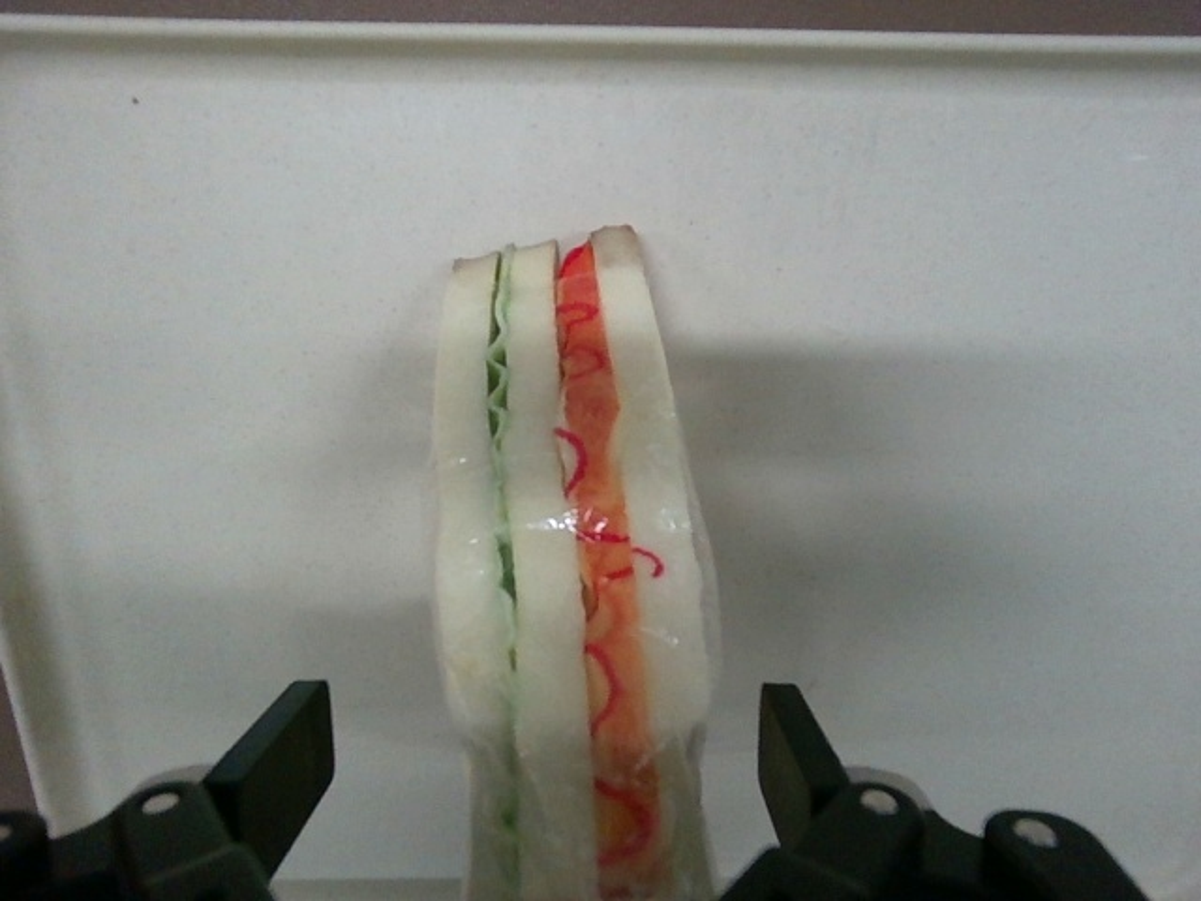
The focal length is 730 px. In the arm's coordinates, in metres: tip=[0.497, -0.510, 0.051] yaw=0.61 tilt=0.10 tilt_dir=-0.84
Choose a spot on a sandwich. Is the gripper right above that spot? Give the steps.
Sandwich: pixel (562, 562)
Going straight down, the gripper lands at: (551, 693)
Error right in the picture ≈ 0.004 m
Error up in the picture ≈ 0.041 m
Picture right, in the arm's axes = (cos(yaw), sin(yaw)) = (cos(0.61), sin(0.61)) = (0.820, 0.573)
Picture up, in the arm's axes = (-sin(yaw), cos(yaw)) = (-0.573, 0.820)
Move = error right * picture right + error up * picture up = 0.004 * (0.820, 0.573) + 0.041 * (-0.573, 0.820) = (-0.020, 0.036) m
Goal = tip + move = (0.497, -0.510) + (-0.020, 0.036) = (0.477, -0.474) m
Length of the move = sqrt((-0.020)^2 + 0.036^2) = 0.041 m
Lined up (within 0.02 m)? 0.041 >= 0.02, so no
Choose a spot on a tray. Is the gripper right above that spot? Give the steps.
Tray: pixel (939, 374)
Going straight down, the gripper lands at: (551, 693)
Error right in the picture ≈ 0.102 m
Error up in the picture ≈ 0.064 m
Picture right, in the arm's axes = (cos(yaw), sin(yaw)) = (cos(0.61), sin(0.61)) = (0.820, 0.573)
Picture up, in the arm's axes = (-sin(yaw), cos(yaw)) = (-0.573, 0.820)
Move = error right * picture right + error up * picture up = 0.102 * (0.820, 0.573) + 0.064 * (-0.573, 0.820) = (0.047, 0.111) m
Goal = tip + move = (0.497, -0.510) + (0.047, 0.111) = (0.544, -0.399) m
Length of the move = sqrt(0.047^2 + 0.111^2) = 0.121 m
Lined up (within 0.02 m)? 0.121 >= 0.02, so no
